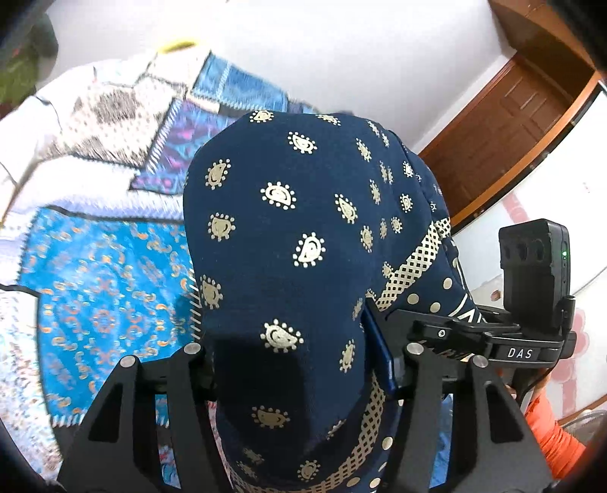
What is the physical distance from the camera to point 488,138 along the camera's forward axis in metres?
1.40

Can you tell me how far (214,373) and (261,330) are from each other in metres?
0.03

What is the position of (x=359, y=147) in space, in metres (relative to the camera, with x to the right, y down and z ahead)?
(0.029, -0.050, 0.111)

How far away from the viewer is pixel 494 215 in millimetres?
1019

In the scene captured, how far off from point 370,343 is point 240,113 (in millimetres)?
574

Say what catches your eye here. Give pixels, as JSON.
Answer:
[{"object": "wooden door", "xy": [505, 133]}, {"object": "patchwork bedspread", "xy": [99, 266]}, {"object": "gold checked band", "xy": [288, 235]}]

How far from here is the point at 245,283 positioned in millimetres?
75

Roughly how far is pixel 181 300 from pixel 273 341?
237 mm

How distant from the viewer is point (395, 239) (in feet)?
0.43

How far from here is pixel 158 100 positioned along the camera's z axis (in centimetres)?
34.9

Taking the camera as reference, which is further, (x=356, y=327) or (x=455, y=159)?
(x=455, y=159)

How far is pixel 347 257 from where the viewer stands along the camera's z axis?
0.09 metres

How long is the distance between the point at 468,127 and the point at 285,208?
2409 millimetres

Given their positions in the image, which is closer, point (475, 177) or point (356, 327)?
point (356, 327)

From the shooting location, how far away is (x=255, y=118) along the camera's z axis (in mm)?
90

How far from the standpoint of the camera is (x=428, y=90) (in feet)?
4.51

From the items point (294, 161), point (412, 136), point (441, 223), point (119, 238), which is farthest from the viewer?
point (412, 136)

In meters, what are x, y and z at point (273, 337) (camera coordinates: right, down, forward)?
(-0.010, 0.030, 0.069)
